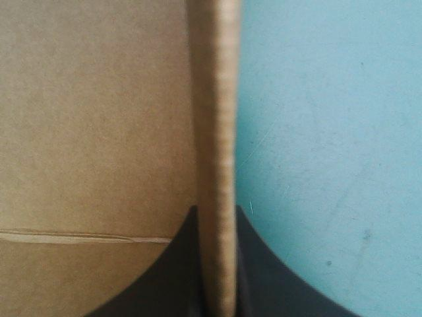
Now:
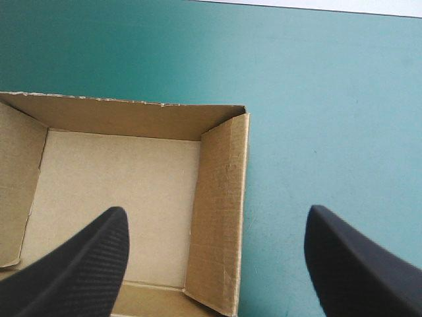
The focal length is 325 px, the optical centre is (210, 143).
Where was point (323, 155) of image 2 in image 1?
[372, 69]
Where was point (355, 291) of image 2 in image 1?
on the gripper
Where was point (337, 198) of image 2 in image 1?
[380, 130]
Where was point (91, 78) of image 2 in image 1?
out of view
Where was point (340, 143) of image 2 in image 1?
[401, 55]
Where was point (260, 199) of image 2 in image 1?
[273, 119]
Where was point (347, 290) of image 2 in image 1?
on the gripper
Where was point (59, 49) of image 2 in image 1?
out of view
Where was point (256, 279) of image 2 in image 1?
[251, 217]
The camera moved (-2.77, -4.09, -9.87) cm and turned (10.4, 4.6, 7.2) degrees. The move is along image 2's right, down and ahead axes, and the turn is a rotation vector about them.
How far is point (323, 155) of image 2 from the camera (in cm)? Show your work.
Match in image 1: (372, 69)
Lens distortion: small
Corrected for the turn = (372, 69) rotated by (-10.4, -4.6, -7.2) degrees = (330, 114)
Parallax in y = 114 − 155 = -41 px
Pixels from centre = 114 − 143 = -29 px
Depth = (focal length × move down − pixels from centre × move ahead) / parallax = (325 × (-4.09) − (-29) × (-9.87)) / (-41) = (-1329.25 − 286.23) / (-41) = -1615.48 / (-41) = 39.4 cm
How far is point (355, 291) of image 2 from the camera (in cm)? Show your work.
Match in image 1: it moves with the camera, so can't triangulate
Depth by eye ≈ 8.3 cm
